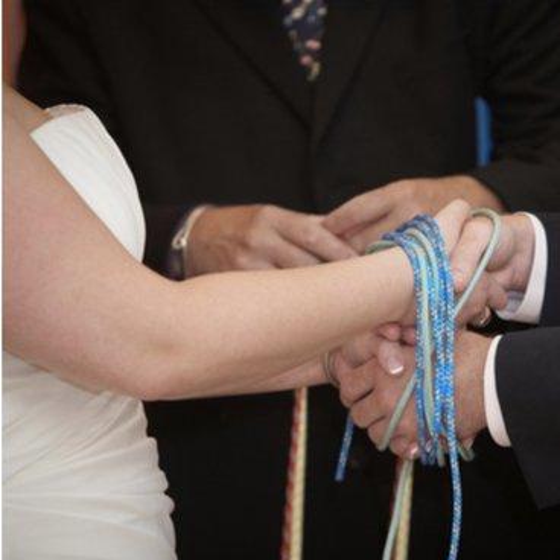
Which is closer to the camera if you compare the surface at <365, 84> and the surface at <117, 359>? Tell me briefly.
That would be the surface at <117, 359>.
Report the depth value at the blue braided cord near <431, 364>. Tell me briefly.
The camera is 1.38m from the blue braided cord near <431, 364>.
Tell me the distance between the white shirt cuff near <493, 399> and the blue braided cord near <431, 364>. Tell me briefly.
Around 0.06m, point to point.
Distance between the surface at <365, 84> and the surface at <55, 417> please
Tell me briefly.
About 0.46m.
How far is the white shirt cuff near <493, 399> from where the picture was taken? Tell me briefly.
The camera is 1.38m from the white shirt cuff near <493, 399>.
